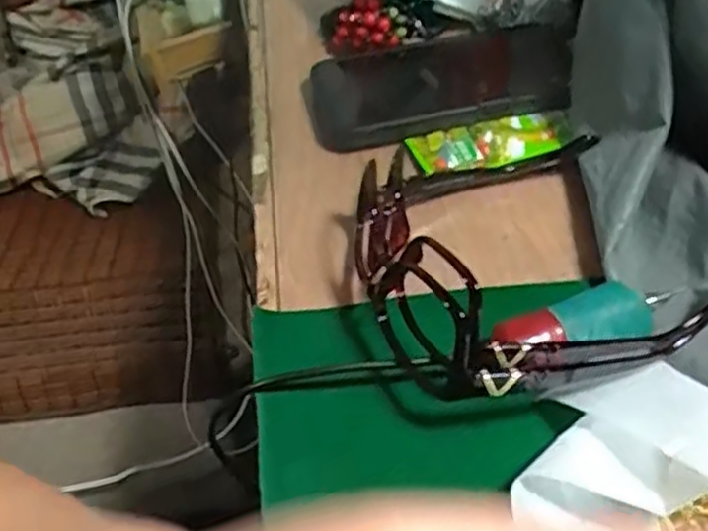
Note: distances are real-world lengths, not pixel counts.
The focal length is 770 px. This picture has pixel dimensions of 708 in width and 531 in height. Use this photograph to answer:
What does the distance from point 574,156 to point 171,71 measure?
48.0 cm

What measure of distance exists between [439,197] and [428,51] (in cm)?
16.4

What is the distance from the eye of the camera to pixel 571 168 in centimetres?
43.9

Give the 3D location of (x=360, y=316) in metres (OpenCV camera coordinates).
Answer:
(0.003, 0.026, 0.385)

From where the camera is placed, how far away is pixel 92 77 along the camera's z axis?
3.439 ft

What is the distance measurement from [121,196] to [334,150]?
616mm

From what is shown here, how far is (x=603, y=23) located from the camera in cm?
41.4

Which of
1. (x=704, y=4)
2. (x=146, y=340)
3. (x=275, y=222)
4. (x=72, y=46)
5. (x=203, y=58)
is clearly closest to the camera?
(x=704, y=4)

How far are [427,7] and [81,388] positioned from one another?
1.967 ft

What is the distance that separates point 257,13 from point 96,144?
1.662ft

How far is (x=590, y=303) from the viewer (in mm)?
358

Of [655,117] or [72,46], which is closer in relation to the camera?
[655,117]

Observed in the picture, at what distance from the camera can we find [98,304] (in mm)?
885

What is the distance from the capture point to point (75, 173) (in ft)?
3.302

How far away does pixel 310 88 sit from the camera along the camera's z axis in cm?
51.5

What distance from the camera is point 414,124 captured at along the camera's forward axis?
46.4cm

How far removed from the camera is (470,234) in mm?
423

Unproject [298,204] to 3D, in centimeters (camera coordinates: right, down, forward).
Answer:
(-3.3, -3.6, 45.1)

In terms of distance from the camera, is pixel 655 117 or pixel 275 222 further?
pixel 275 222

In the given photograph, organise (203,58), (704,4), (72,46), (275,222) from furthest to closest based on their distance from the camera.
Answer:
1. (72,46)
2. (203,58)
3. (275,222)
4. (704,4)

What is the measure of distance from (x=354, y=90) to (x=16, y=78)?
0.794m

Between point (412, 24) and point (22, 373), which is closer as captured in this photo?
point (412, 24)

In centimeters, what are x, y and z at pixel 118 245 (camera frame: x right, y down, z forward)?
(-29.3, -2.5, 95.2)
